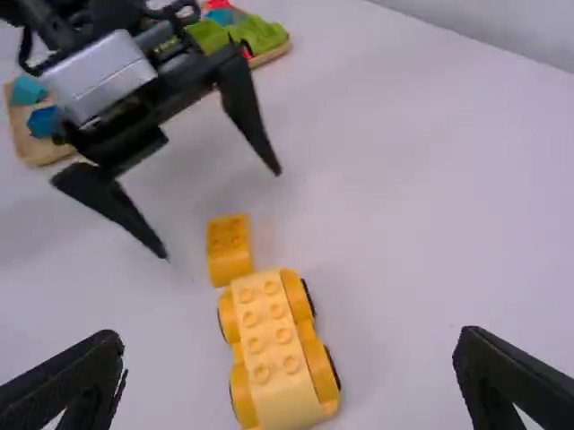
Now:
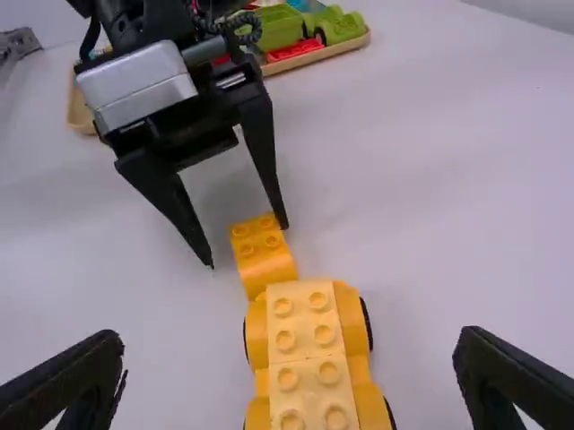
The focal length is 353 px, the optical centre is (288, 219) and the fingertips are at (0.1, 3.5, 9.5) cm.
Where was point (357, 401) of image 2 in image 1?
[304, 350]
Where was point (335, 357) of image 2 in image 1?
[286, 324]
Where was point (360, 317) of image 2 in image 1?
[303, 293]
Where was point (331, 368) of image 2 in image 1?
[284, 332]
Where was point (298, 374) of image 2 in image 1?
[261, 340]
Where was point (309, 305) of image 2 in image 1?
[264, 290]
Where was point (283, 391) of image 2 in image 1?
[253, 353]
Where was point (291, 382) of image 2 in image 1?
[257, 346]
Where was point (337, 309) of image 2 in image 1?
[285, 291]
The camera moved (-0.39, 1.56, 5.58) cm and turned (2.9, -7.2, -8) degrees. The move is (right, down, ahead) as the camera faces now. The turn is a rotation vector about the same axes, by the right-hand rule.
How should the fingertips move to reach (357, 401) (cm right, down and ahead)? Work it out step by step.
In image 1: (304, 350)
Lens distortion: small
Corrected for the turn = (304, 350) rotated by (-2.9, 7.2, 8) degrees = (329, 376)
Parallax in x = 329 - 357 = -28 px
Pixels from centre = 329 - 288 = 41 px
Depth = (focal length * move right - pixels from centre * move ahead) / parallax = (353 * (-0.39) - 41 * 5.58) / (-28) = (-137.67 - 228.78) / (-28) = -366.45 / (-28) = 13.1 cm
Right of the camera = (x - centre x) * depth / focal length = (357 - 288) * 13.1 / 353 = 2.6 cm
Down from the camera = (y - centre y) * depth / focal length = (401 - 219) * 13.1 / 353 = 6.8 cm
From the fingertips = (right, down, depth) - fingertips = (2.6, 6.8, 13.1) - (0.1, 3.5, 9.5) = (2.5, 3.3, 3.6) cm
Would closing now pinch that exact spot? no
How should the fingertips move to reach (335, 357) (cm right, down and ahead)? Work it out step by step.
In image 1: (286, 324)
Lens distortion: small
Corrected for the turn = (286, 324) rotated by (-2.9, 7.2, 8) degrees = (315, 346)
Parallax in x = 315 - 335 = -20 px
Pixels from centre = 315 - 288 = 27 px
Depth = (focal length * move right - pixels from centre * move ahead) / parallax = (353 * (-0.39) - 27 * 5.58) / (-20) = (-137.67 - 150.66) / (-20) = -288.33 / (-20) = 14.4 cm
Right of the camera = (x - centre x) * depth / focal length = (335 - 288) * 14.4 / 353 = 1.9 cm
Down from the camera = (y - centre y) * depth / focal length = (357 - 219) * 14.4 / 353 = 5.6 cm
From the fingertips = (right, down, depth) - fingertips = (1.9, 5.6, 14.4) - (0.1, 3.5, 9.5) = (1.8, 2.1, 4.9) cm
Would closing now pinch that exact spot? no
